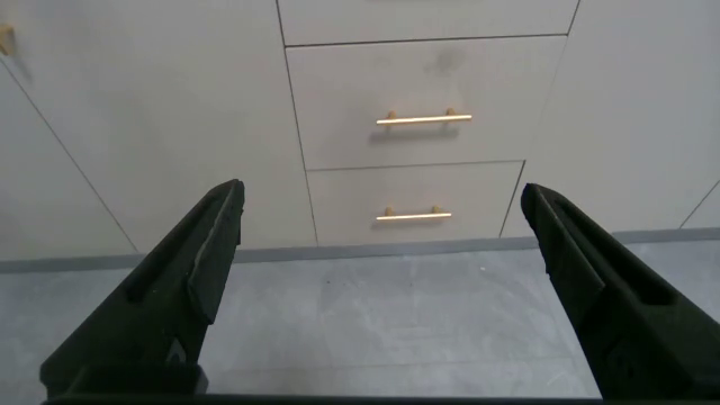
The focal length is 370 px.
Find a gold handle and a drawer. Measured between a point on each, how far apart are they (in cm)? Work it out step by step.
Gold handle: pixel (451, 117), depth ≈ 61.7 cm
Drawer: pixel (468, 189), depth ≈ 75.5 cm
Offset across the image ≈ 13.4 cm
Depth offset = 75.5 − 61.7 = 13.8 cm
Distance = √(offset across the image² + depth offset²) = √(13.4² + 13.8²) = 19.2 cm
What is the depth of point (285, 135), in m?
0.634
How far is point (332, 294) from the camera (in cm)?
84.3
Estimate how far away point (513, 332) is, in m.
0.777
